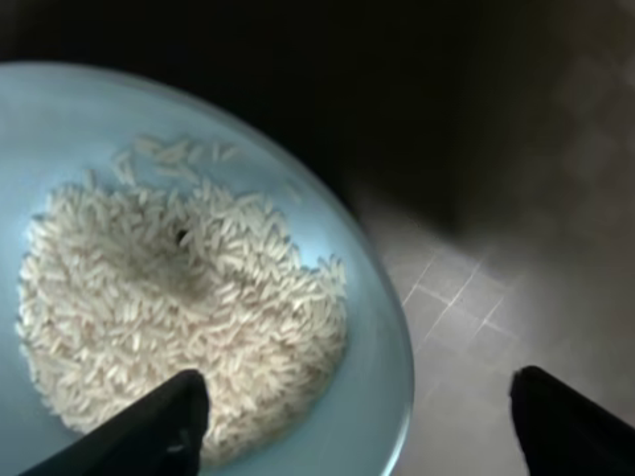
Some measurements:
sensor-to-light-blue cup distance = 80 millimeters
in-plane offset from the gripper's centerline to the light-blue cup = Left: 60 millimeters, then up: 57 millimeters
